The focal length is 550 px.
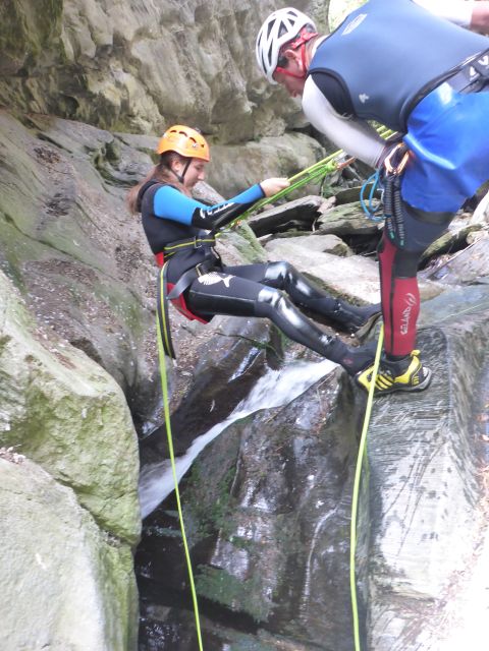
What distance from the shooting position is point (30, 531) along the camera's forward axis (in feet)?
7.20

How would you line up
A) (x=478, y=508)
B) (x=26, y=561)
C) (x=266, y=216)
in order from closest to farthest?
(x=26, y=561) → (x=478, y=508) → (x=266, y=216)

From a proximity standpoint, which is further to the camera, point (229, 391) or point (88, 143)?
point (88, 143)

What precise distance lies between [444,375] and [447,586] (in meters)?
1.34

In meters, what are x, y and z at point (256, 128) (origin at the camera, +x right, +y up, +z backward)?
(0.37, 6.24, -17.30)

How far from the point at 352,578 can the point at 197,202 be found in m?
2.80

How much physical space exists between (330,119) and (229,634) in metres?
2.88

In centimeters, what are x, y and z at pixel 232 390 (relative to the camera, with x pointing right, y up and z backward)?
(-12, -65, -552)

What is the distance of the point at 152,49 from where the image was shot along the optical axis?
12234 mm

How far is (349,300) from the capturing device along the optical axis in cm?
661

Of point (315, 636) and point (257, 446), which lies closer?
point (315, 636)

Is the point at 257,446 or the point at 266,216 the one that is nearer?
the point at 257,446

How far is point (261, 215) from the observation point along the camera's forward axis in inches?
493

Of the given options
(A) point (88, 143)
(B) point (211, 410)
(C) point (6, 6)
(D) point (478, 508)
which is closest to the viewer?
(D) point (478, 508)

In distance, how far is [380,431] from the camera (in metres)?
3.24

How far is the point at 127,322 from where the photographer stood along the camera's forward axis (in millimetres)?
5637

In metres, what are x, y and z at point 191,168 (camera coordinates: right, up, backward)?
(-0.44, 1.30, -4.51)

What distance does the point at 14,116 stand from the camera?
7.87 meters

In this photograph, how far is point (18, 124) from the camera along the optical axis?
753cm

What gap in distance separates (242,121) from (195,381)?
12.6 meters

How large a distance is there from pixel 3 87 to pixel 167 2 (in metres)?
6.52

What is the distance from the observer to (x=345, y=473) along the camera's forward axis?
11.6ft

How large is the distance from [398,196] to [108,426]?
2.02 m
